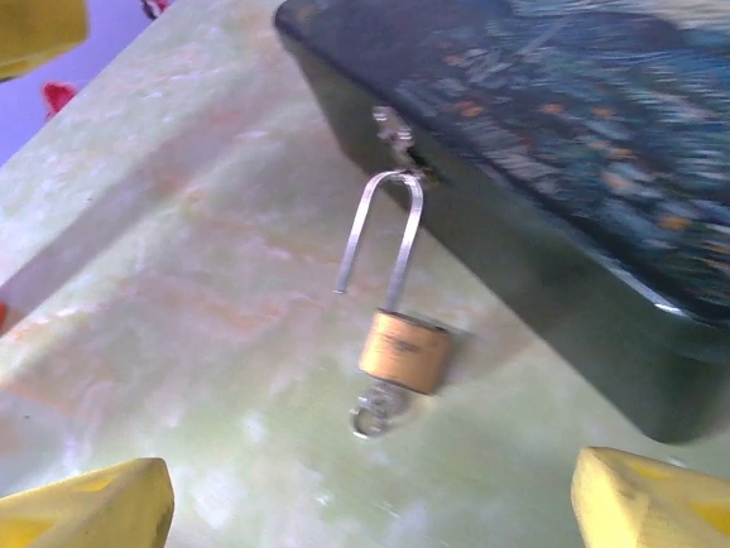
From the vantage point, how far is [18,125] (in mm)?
548

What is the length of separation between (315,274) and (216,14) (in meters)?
0.39

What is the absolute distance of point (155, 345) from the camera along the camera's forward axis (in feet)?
0.87

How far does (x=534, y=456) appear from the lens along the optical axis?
0.556 ft

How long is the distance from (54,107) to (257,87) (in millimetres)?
338

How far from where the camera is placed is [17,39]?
0.16m

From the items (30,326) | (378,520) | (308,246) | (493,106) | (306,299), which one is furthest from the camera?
(30,326)

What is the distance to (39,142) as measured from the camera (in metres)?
0.49

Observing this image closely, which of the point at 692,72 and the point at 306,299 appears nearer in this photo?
the point at 692,72

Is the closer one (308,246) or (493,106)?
(493,106)

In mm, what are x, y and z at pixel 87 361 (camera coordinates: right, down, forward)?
(-159, 50, 278)

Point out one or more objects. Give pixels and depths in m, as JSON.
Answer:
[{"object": "padlock", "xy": [404, 350], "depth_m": 0.186}]

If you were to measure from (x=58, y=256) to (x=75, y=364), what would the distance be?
111mm

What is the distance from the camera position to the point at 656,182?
116 mm

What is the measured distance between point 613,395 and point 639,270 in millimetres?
75

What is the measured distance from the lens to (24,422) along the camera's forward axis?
0.27 metres

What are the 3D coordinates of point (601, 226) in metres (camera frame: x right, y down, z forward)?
(0.055, -0.011, 0.114)

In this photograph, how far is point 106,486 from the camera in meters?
0.08
